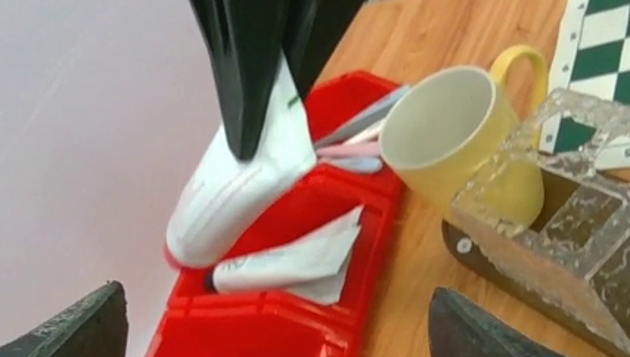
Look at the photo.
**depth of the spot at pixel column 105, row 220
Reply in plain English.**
I'd say 0.661 m.

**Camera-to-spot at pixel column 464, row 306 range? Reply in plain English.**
Around 0.128 m.

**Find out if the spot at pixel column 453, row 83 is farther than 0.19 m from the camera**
Yes.

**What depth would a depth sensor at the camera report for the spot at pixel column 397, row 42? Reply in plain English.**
0.741 m.

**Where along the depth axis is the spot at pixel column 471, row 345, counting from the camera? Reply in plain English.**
It's 0.115 m away.

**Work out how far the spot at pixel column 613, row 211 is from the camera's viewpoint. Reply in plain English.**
Its depth is about 0.314 m.

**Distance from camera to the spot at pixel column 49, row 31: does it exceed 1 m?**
No.

